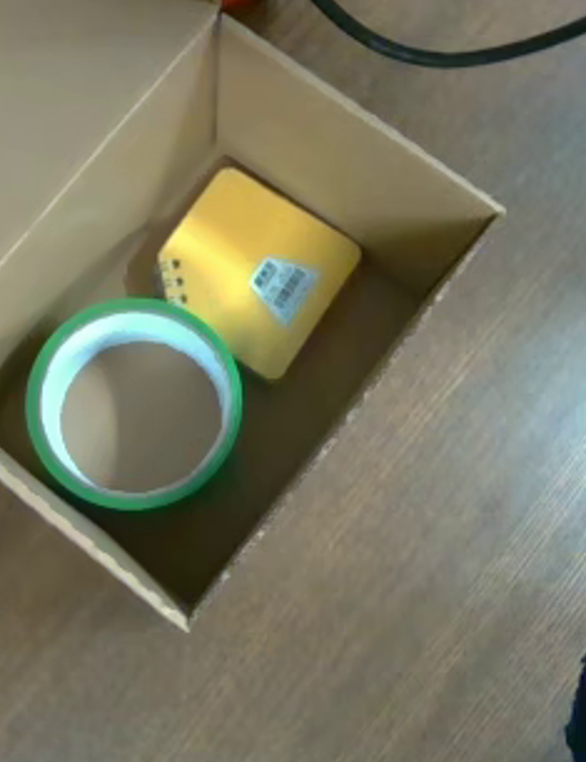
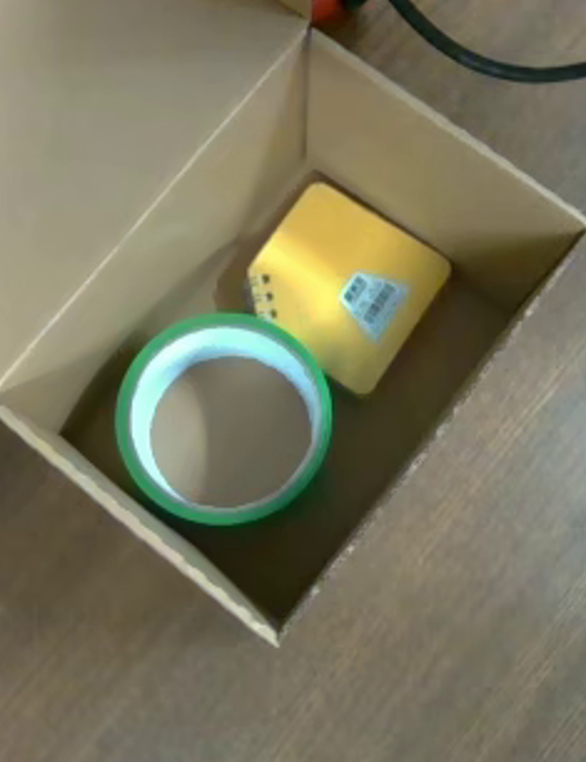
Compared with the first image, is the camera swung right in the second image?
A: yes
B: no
B: no

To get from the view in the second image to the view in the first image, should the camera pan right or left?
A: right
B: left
A: right

